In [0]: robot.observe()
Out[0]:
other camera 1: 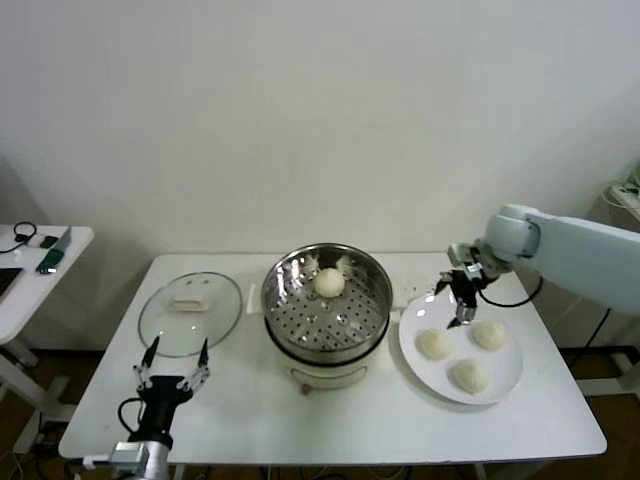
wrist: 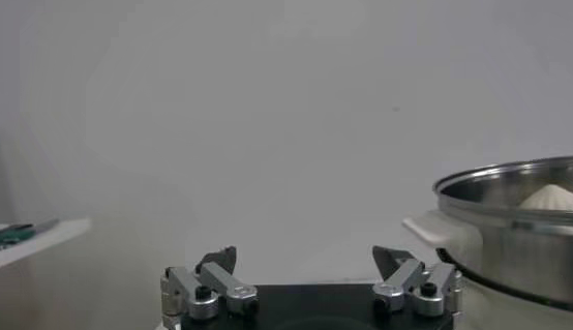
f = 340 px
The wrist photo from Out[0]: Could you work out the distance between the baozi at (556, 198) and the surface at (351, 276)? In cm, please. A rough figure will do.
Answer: 40
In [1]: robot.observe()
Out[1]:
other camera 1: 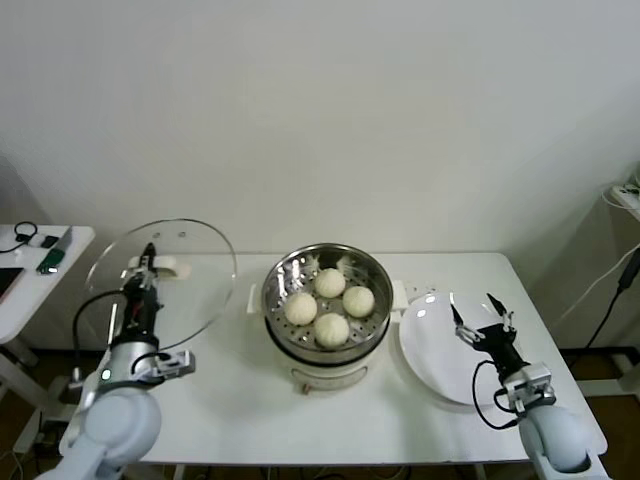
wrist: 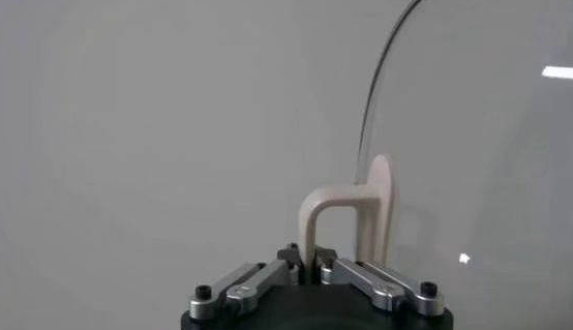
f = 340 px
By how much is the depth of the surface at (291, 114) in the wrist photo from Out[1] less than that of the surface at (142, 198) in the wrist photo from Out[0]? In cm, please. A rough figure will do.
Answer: 13
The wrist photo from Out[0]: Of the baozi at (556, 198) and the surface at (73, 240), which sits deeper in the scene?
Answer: surface at (73, 240)
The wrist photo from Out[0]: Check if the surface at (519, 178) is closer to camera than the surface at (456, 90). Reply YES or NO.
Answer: YES
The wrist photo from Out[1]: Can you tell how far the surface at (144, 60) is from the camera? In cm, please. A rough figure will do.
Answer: 57
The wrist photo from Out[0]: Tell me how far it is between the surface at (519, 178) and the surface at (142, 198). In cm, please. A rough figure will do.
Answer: 64
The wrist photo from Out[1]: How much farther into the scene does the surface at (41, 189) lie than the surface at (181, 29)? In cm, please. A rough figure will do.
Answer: 14
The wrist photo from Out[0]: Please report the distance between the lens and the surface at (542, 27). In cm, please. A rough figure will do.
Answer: 61
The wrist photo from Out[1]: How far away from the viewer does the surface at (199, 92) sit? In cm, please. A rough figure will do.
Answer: 57
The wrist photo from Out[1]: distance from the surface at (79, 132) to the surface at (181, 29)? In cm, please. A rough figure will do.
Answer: 28
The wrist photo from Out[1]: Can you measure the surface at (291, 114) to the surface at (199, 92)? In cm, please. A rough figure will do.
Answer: 16
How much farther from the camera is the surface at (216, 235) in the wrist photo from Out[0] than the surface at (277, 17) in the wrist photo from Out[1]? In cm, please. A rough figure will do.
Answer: 17
